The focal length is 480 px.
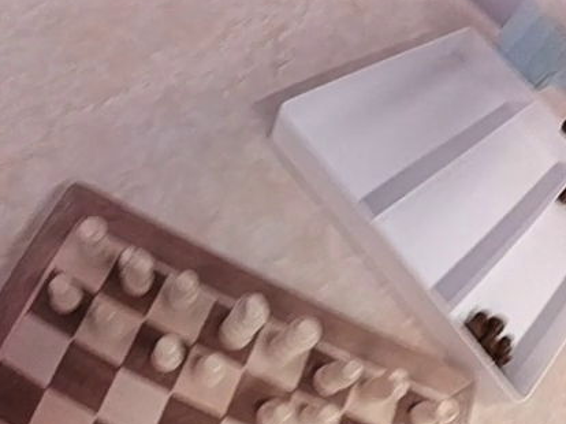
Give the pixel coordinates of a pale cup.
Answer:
(554, 29)

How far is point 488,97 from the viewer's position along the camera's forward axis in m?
0.457

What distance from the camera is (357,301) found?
318 mm

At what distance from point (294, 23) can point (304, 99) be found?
13.1 centimetres

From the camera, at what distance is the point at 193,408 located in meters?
0.239

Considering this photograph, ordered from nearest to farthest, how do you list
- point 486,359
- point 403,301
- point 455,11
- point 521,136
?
1. point 486,359
2. point 403,301
3. point 521,136
4. point 455,11

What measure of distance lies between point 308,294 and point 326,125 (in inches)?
5.56

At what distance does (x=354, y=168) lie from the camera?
1.204ft

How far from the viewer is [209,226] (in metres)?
0.317

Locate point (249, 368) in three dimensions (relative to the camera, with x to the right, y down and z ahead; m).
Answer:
(-0.019, 0.086, 0.256)

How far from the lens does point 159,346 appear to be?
241 mm

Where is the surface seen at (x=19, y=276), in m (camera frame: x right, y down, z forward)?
(-0.150, 0.035, 0.246)

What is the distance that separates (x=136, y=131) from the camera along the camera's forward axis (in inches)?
13.26

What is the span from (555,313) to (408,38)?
30.8 centimetres

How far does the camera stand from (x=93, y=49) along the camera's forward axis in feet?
1.187

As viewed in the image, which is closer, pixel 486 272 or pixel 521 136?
pixel 486 272

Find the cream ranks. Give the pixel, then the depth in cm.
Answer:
[248, 318], 23.1 cm

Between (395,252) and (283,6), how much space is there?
274 mm

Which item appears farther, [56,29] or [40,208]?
[56,29]
